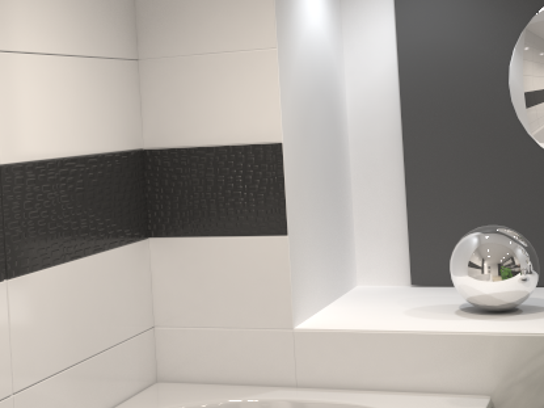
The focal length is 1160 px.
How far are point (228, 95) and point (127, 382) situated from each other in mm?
911

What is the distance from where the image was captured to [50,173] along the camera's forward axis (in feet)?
9.92

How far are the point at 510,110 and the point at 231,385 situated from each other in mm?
1372

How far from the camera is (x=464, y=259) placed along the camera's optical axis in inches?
142

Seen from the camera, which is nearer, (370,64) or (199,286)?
(199,286)

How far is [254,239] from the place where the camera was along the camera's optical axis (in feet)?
11.6

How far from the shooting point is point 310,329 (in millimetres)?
3526

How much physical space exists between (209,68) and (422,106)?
0.97 meters

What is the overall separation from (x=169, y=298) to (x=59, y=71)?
0.89 m

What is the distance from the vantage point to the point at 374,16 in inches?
167

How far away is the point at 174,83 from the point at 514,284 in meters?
1.17

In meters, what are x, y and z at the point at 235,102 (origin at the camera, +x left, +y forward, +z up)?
(0.11, 3.52, 0.31)

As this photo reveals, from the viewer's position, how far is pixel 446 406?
3.27 metres

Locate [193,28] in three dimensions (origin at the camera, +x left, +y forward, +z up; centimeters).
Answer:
(24, 354, 54)

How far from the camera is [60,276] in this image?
307cm

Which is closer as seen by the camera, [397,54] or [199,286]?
[199,286]

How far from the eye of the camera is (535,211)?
4113 mm

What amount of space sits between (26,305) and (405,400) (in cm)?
111

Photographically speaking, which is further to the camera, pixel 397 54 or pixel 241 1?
pixel 397 54

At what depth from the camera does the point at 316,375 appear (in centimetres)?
353

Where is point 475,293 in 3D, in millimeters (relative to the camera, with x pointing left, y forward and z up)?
(-599, 3609, -262)
